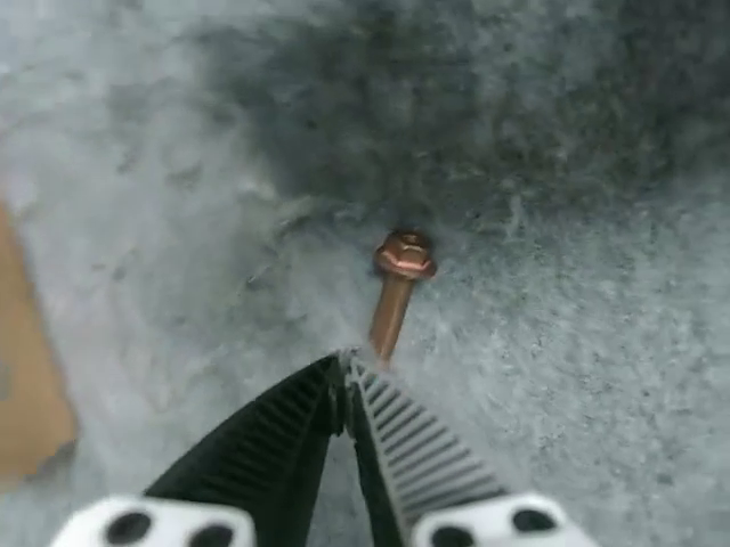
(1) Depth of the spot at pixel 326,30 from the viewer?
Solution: About 16.0cm
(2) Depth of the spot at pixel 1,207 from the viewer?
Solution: About 19.8cm
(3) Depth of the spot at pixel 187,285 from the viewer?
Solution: About 20.5cm
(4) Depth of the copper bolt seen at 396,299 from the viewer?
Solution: About 17.6cm
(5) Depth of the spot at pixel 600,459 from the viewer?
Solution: About 18.3cm
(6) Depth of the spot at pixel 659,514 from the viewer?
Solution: About 18.5cm
